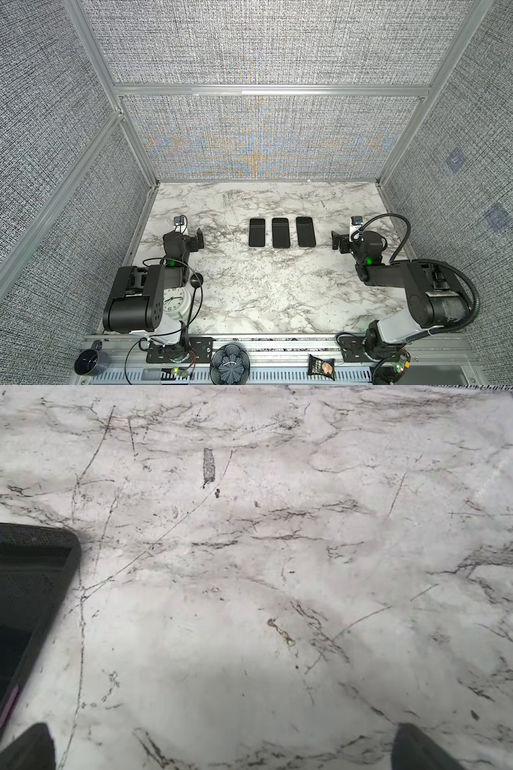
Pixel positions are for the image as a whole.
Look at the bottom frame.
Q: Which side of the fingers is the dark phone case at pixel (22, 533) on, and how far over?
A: Roughly 0.126 m to the left.
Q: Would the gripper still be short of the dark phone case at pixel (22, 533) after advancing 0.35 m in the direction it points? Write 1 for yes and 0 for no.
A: 0
